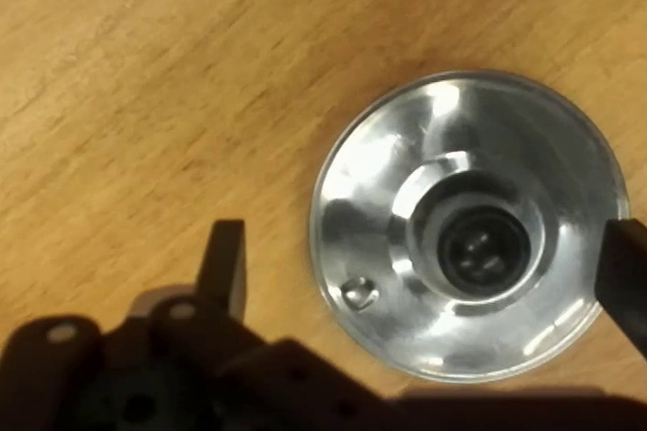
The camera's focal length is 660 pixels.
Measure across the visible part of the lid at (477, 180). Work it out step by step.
Actual size ~ 9.5 cm
Opposite edges: (419, 375), (509, 74)
Size in pixels = sqrt((509 - 419)**2 + (375 - 74)**2) = 314 px
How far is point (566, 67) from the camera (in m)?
0.200
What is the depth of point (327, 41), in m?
0.200
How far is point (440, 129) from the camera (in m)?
0.192
